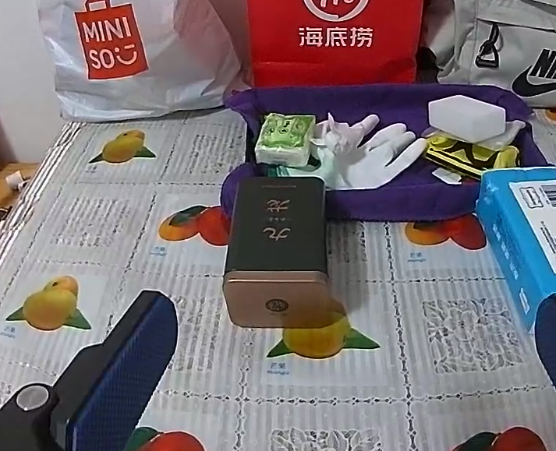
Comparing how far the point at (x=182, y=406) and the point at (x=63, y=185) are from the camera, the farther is the point at (x=63, y=185).
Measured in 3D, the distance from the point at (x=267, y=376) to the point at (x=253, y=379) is 0.012 m.
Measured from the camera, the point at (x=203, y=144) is 0.577 m away.
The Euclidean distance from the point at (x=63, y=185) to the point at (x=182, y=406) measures 0.318 m.
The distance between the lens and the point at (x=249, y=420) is 0.334 m.
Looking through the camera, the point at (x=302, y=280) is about 0.352 m away.
